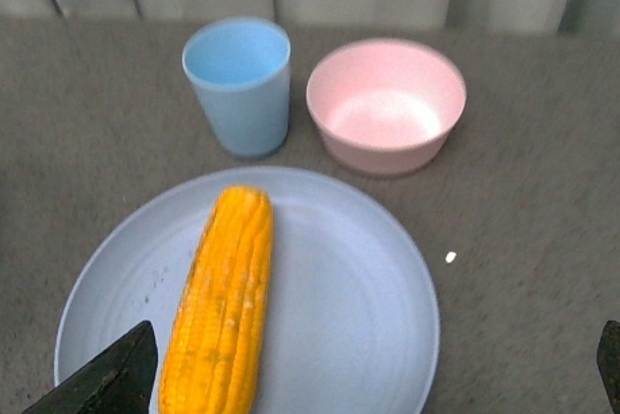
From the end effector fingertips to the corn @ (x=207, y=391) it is 7.7 inches.
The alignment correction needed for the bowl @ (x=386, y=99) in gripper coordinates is 1.8 inches right and 3.0 inches down.
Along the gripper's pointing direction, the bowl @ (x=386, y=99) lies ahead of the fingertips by 14.6 inches.
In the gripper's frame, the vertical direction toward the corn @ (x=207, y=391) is down.
